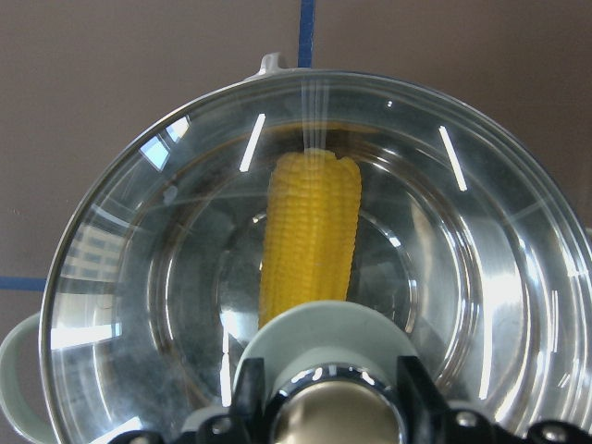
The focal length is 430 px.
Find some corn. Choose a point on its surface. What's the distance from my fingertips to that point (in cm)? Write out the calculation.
Where the fingertips would meet: at (330, 379), depth ≈ 16.0 cm
Corn: at (315, 189), depth ≈ 21.9 cm
Ahead = object depth - fingertip depth = 21.9 - 16.0 = 5.9 cm
Right of the fingertips ≈ -0.4 cm
Down from the fingertips ≈ -7.5 cm
Total distance = √(ahead² + right² + down²) = √(5.9² + (-0.4)² + (-7.5)²) = 9.6 cm
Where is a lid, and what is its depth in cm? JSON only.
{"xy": [472, 253], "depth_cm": 24.5}
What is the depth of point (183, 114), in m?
0.183
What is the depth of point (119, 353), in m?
0.208
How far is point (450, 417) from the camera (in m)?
0.112
